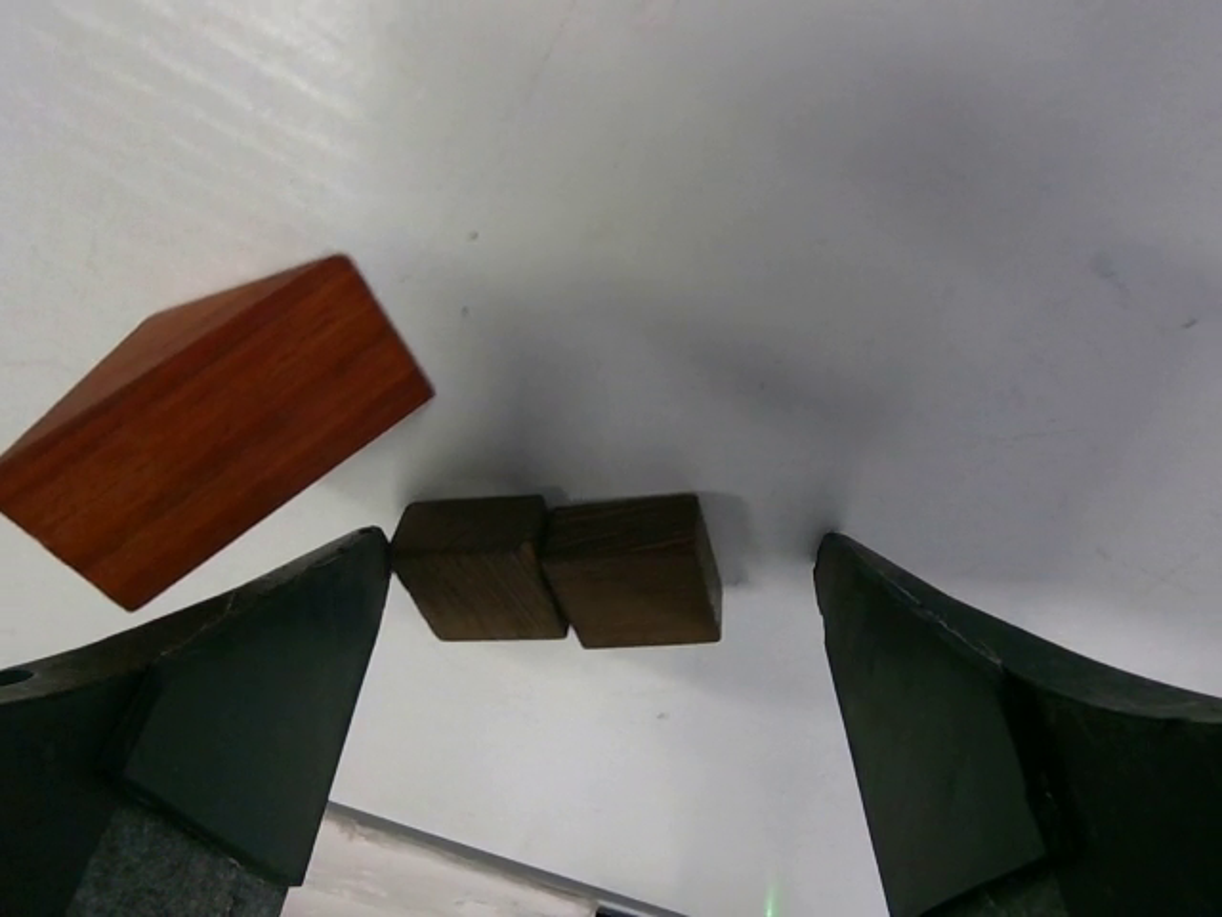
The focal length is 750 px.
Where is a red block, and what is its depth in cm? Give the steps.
Location: (210, 455)
Edges: (38, 539), (373, 298)
Span in the image = √((373 − 38)² + (539 − 298)²) = 413 px
Actual span ≈ 5.8 cm
Depth = focal length × actual span / span in the image = 750 × 5.8 / 413 = 10.5 cm
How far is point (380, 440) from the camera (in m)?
0.14
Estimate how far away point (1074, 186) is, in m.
0.10
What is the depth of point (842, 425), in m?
0.13
